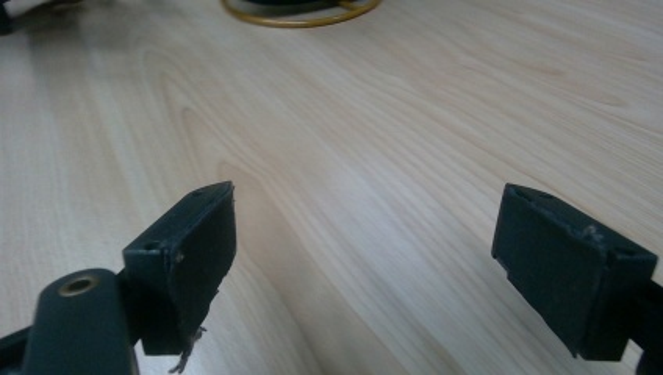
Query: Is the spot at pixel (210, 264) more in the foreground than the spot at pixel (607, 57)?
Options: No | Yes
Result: Yes
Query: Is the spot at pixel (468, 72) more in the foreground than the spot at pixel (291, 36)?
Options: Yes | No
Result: Yes
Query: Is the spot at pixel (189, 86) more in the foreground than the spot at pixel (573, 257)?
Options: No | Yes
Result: No
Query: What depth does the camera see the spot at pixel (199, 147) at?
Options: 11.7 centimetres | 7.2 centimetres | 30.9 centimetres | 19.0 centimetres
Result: 19.0 centimetres
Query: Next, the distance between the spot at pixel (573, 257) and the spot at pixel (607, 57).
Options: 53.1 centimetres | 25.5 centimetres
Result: 25.5 centimetres
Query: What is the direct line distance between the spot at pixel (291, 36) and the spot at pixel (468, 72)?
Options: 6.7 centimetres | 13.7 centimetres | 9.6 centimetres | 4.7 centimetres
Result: 13.7 centimetres
